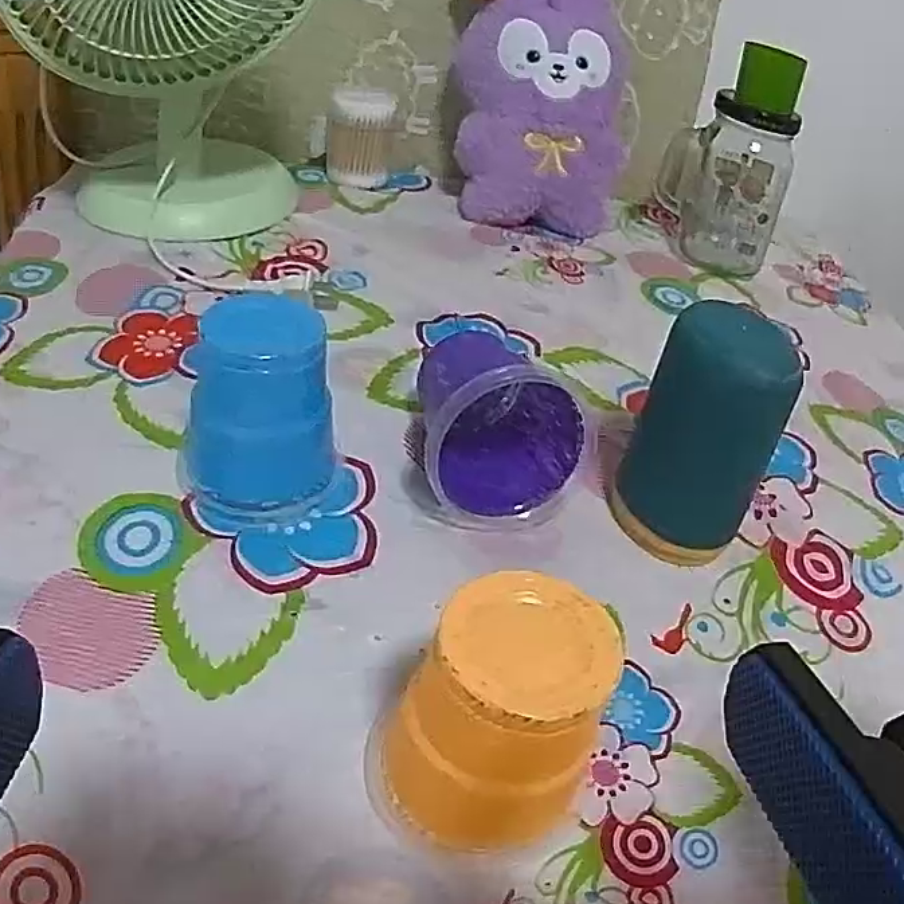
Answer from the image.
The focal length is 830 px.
more remote of the blue cup located at (261, 453) and the purple cup located at (500, 422) = The purple cup
breadth of the blue cup located at (261, 453) = 5.9 cm
farthest of the purple plush toy and the orange cup located at (492, 731) = The purple plush toy
